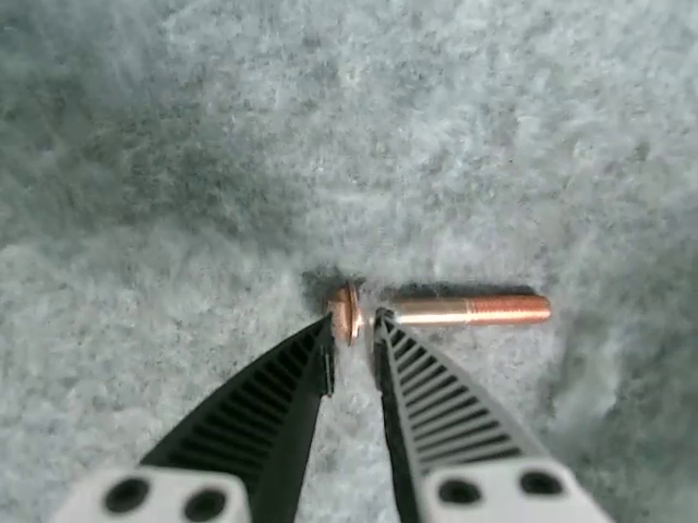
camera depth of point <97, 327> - 15.6 centimetres
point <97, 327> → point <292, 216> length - 7.1 centimetres
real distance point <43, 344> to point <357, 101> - 12.4 centimetres
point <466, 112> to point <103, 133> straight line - 10.9 centimetres
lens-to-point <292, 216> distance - 15.4 centimetres
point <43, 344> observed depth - 15.5 centimetres
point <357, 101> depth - 14.9 centimetres
